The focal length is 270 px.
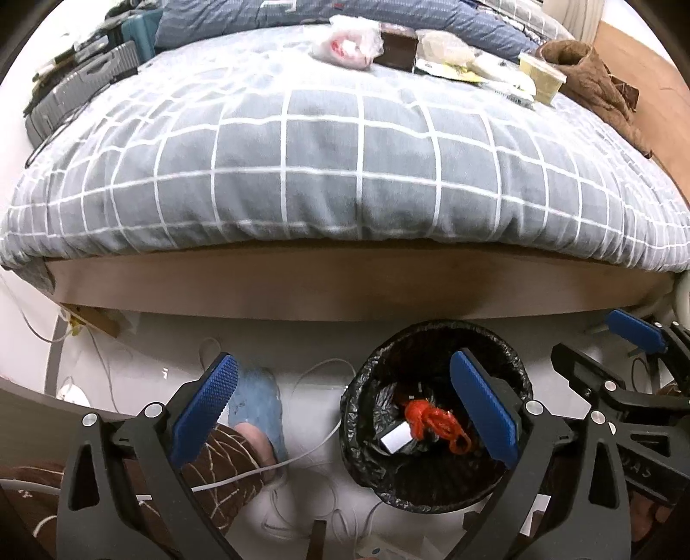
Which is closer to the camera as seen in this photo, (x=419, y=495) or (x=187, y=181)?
(x=187, y=181)

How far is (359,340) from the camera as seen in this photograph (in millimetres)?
606

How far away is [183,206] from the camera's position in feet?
0.512

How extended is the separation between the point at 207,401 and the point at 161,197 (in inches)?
5.90

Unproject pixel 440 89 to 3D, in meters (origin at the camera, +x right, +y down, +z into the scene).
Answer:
(0.088, -0.174, 0.180)

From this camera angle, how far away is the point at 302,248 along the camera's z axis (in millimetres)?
212

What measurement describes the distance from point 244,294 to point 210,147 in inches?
7.18

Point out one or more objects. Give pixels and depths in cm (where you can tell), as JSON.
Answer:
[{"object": "black-bagged trash bin", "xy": [431, 329], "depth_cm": 35.2}, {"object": "pink-white plastic bag", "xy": [349, 47]}, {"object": "white slip", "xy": [395, 439], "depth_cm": 43.7}, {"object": "brown box", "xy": [398, 49]}, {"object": "yellowish tub", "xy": [541, 77]}, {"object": "grey suitcase", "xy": [82, 90]}]

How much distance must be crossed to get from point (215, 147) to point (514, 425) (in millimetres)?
207

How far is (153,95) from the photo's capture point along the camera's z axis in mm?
174

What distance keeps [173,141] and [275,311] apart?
0.240m

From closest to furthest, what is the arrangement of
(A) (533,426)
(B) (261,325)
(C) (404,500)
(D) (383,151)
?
(A) (533,426) < (D) (383,151) < (C) (404,500) < (B) (261,325)

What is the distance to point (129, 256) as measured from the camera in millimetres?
213

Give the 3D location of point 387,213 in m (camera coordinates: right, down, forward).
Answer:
(0.028, -0.043, 0.157)

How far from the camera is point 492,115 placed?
0.517 feet

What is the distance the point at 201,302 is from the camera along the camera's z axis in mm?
314

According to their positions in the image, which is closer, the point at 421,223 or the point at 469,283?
the point at 421,223

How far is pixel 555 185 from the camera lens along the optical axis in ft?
0.484
